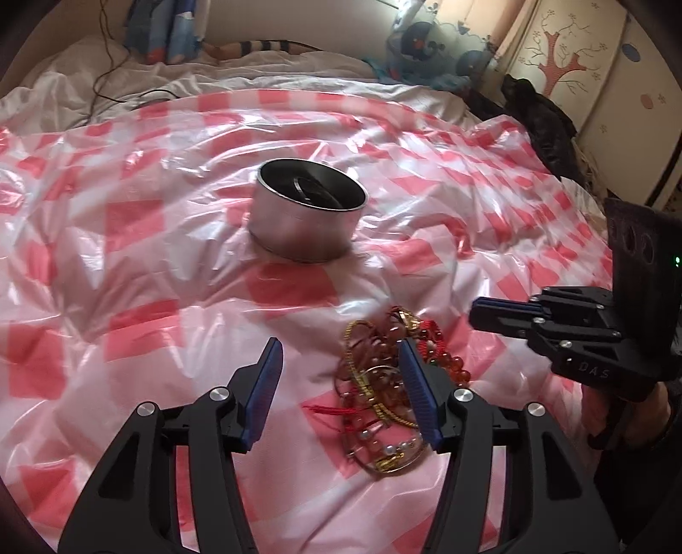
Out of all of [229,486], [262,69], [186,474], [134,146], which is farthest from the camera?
[262,69]

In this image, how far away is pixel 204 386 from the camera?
0.403 feet

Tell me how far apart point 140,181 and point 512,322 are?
0.323 m

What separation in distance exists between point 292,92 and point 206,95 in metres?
0.166

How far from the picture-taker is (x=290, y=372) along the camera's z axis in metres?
0.151

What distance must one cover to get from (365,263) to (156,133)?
352 millimetres

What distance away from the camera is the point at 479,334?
203 mm

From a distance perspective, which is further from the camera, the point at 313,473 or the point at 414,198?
the point at 414,198

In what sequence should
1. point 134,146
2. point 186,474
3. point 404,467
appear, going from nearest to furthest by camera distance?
point 186,474 → point 404,467 → point 134,146

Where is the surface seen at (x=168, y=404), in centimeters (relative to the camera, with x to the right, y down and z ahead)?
(-9.3, 6.9, 10.9)

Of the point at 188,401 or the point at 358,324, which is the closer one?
the point at 188,401

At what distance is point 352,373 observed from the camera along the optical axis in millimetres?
155

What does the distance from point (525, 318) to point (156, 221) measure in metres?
0.285

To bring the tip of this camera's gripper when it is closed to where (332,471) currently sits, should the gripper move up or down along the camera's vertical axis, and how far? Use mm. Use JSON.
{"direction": "down", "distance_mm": 73}

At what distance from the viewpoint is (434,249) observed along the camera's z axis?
9.56 inches

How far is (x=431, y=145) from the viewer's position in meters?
0.522

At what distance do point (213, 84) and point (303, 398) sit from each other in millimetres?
678

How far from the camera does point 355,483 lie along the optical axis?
115 millimetres

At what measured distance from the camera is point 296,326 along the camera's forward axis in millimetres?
165

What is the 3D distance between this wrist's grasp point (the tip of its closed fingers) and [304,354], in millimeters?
39

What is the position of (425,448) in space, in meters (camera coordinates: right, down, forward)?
(0.054, 0.106, 0.133)

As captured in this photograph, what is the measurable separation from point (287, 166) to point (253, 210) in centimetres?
6.5

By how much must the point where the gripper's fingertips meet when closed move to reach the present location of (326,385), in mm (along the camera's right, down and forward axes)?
(-7, 31, 22)

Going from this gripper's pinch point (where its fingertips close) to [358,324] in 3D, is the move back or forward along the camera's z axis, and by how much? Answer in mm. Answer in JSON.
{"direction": "forward", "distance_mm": 46}

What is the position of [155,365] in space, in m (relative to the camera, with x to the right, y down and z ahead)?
(-0.103, 0.050, 0.116)

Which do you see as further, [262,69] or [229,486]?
[262,69]

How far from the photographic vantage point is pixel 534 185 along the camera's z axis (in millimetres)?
526
